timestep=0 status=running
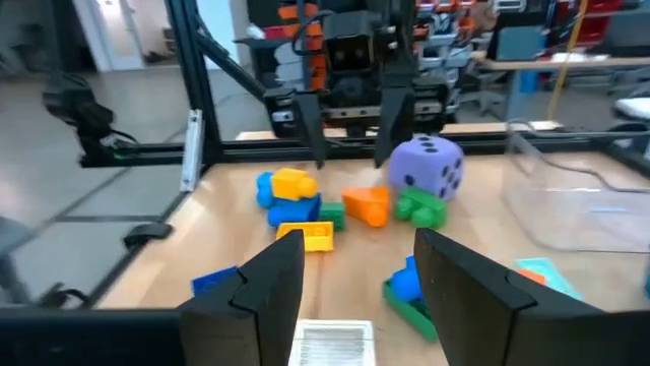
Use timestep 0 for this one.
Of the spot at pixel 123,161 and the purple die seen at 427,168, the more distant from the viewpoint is the spot at pixel 123,161.
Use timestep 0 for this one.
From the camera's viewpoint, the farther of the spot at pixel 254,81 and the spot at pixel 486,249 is the spot at pixel 254,81.
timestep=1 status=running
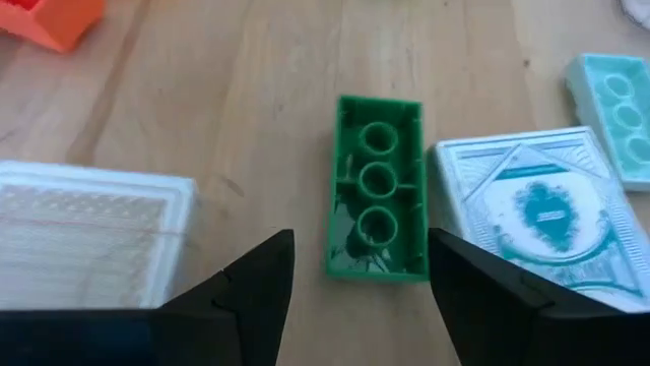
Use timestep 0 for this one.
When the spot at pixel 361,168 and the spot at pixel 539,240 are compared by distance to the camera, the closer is the spot at pixel 539,240.
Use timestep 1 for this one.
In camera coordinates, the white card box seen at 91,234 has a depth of 9.9 centimetres.
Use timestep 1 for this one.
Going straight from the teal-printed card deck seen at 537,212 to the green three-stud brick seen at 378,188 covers 5.5 centimetres.
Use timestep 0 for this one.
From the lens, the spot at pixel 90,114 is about 61.9 centimetres away.
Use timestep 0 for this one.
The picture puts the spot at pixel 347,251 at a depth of 38.9 centimetres.
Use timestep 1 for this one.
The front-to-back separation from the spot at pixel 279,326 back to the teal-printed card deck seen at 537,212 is 2.7 centimetres.
